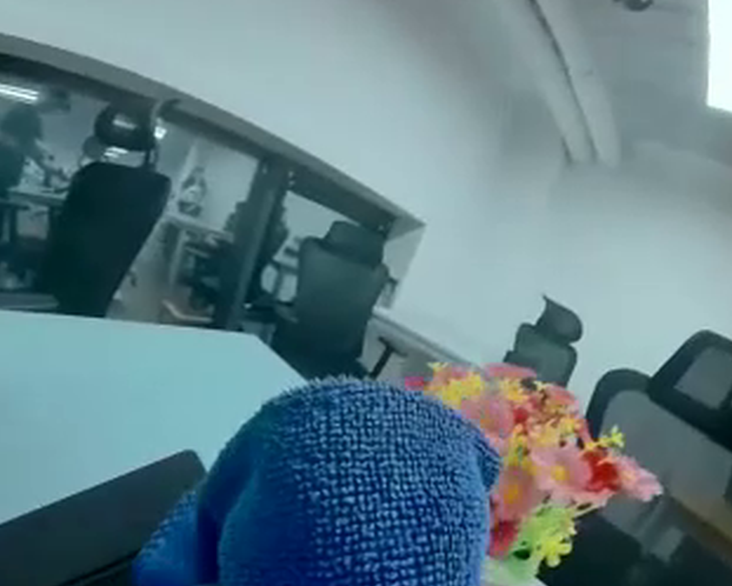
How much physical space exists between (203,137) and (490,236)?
2.546 metres

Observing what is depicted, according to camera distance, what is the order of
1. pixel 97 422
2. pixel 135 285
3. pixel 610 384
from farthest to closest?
pixel 135 285 → pixel 610 384 → pixel 97 422

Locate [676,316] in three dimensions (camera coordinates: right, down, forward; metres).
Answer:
(2.258, 0.055, 2.196)

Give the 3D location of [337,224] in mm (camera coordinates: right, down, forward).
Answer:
(-168, -416, 2209)

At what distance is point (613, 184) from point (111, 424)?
360.6cm

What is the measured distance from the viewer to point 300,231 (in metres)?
2.611

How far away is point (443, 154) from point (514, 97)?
1148mm

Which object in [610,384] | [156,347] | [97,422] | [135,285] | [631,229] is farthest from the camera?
[631,229]

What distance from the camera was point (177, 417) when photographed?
0.365 m

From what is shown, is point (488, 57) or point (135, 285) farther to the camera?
point (488, 57)

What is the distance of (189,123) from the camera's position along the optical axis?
1.855 metres

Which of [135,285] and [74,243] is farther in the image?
[135,285]

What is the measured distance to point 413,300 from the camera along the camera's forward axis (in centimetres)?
297.8

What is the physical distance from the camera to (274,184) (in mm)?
2249

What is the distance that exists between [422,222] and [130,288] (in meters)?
2.093

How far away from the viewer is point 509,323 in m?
3.019

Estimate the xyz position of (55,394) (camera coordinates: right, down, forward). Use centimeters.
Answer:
(-34.4, 9.4, 30.5)

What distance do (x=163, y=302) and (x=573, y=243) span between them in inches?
124.03

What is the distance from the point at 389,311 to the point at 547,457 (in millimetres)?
2422

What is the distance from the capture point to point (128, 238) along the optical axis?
89.8 cm

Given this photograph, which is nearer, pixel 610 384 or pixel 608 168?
pixel 610 384

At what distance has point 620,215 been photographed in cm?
269.4

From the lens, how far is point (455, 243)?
319.0cm
